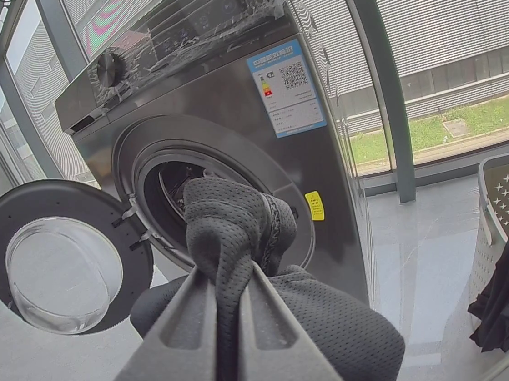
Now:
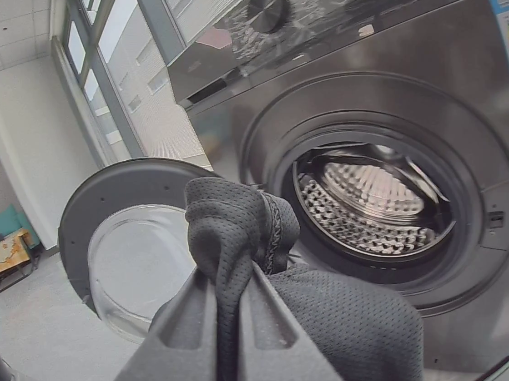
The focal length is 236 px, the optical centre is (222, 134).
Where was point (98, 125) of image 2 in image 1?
[8, 139]
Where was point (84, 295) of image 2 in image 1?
[9, 302]
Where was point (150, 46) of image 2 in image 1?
[55, 60]
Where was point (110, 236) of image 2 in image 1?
[22, 245]
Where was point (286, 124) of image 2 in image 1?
[137, 149]
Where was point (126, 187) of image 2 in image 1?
[27, 205]
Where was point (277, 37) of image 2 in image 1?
[117, 89]
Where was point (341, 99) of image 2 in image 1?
[165, 132]
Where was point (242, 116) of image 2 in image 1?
[108, 143]
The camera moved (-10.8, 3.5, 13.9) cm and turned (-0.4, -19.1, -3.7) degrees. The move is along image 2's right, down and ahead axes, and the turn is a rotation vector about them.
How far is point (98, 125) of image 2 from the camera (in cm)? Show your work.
Match in image 1: (8, 139)
Lens distortion: too large to triangulate
Depth by eye ≈ 338.0 cm
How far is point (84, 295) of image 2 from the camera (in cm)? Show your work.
Match in image 1: (9, 302)
Lens distortion: too large to triangulate
Depth by eye ≈ 42.1 cm
